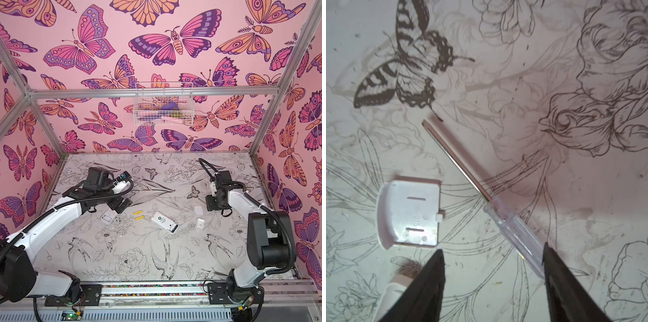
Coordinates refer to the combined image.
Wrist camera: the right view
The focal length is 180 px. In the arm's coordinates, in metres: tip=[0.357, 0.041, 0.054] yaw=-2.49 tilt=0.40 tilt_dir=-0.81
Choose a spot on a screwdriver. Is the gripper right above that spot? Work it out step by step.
Screwdriver: at (509, 233)
Spot straight below the gripper: (493, 224)
Gap right in the picture ≈ 0.012 m
Gap up in the picture ≈ -0.004 m
Picture right, in the arm's axes = (cos(yaw), sin(yaw)) = (cos(-2.49), sin(-2.49)) = (-0.795, -0.606)
Picture up, in the arm's axes = (-sin(yaw), cos(yaw)) = (0.606, -0.795)
Move = gap right * picture right + gap up * picture up = 0.012 * (-0.795, -0.606) + (-0.004) * (0.606, -0.795) = (-0.012, -0.004) m
Goal = tip + move = (0.357, 0.041) + (-0.012, -0.004) = (0.345, 0.037) m
Length of the move = sqrt((-0.012)^2 + (-0.004)^2) = 0.013 m
Lined up (within 0.02 m)? 0.013 < 0.02, so yes
